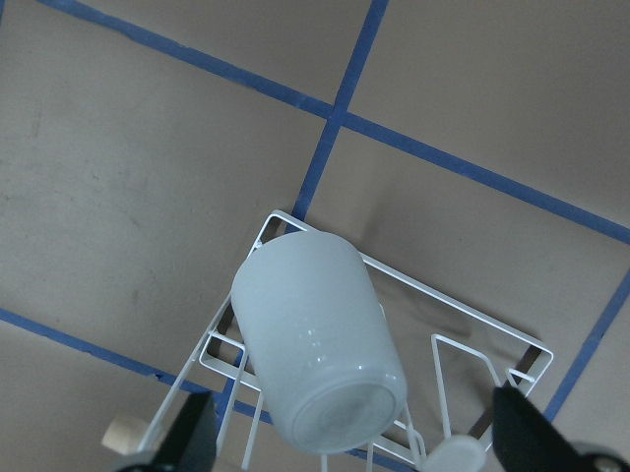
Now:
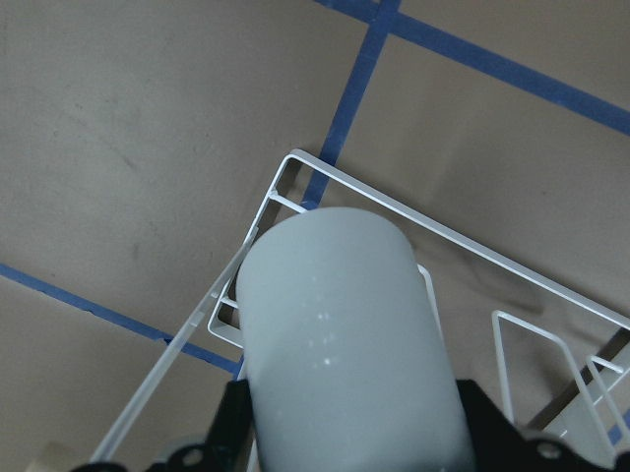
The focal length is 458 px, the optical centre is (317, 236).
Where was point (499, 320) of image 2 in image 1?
[437, 341]
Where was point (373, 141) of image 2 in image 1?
[332, 203]
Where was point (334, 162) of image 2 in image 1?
[303, 219]
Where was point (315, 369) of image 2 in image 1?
[301, 347]
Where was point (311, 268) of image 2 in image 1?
[295, 286]
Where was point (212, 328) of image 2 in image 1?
[202, 361]
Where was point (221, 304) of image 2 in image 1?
[212, 338]
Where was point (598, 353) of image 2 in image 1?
[514, 367]
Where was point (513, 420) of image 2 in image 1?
[455, 430]
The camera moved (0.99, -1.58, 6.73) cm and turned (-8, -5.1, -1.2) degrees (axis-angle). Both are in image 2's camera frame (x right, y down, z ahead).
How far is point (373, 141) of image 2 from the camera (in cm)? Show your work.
Match in image 1: (332, 203)
Lens distortion: small
Without the rotation = (332, 203) rotated by (8, 5.1, 1.2) degrees = (375, 138)
Shift in y = 138 - 141 = -3 px, too small to triangulate
Depth by eye ~ 24.4 cm
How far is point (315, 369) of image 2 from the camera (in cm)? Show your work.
Match in image 1: (301, 347)
Lens distortion: small
Without the rotation = (301, 347) rotated by (8, 5.1, 1.2) degrees = (340, 281)
Shift in y = 281 - 369 = -88 px
Pixels from centre = 281 - 236 = 45 px
Depth = (focal length * move down - pixels from centre * move ahead) / shift = (458 * (-1.58) - 45 * 6.73) / (-88) = (-723.64 - 302.85) / (-88) = -1026.49 / (-88) = 11.7 cm
